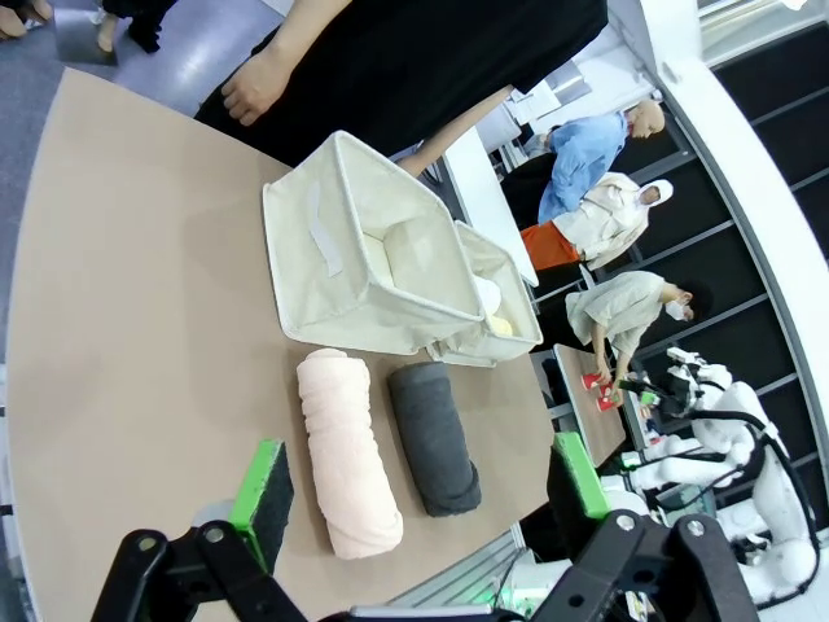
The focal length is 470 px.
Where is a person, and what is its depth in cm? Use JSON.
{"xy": [428, 65], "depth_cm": 62.4}
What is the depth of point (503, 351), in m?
0.865
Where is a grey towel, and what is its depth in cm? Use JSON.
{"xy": [435, 433], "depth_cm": 58.4}
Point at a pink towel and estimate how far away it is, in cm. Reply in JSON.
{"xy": [345, 455], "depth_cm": 43.5}
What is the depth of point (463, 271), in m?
0.714
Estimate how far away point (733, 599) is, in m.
0.065
